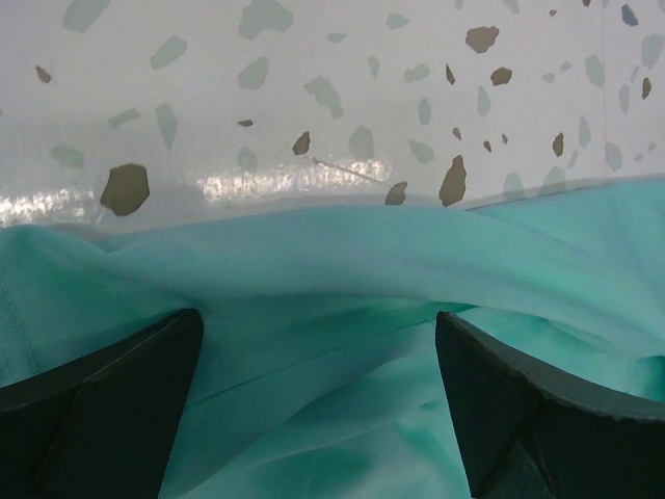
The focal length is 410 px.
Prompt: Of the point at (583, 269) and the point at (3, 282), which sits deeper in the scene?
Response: The point at (583, 269).

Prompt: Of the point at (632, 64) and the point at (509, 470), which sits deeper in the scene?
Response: The point at (632, 64).

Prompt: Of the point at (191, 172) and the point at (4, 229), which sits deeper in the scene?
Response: The point at (191, 172).

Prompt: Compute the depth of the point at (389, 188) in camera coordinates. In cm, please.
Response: 18.0 cm.

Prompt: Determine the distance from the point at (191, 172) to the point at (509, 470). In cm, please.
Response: 13.3 cm.

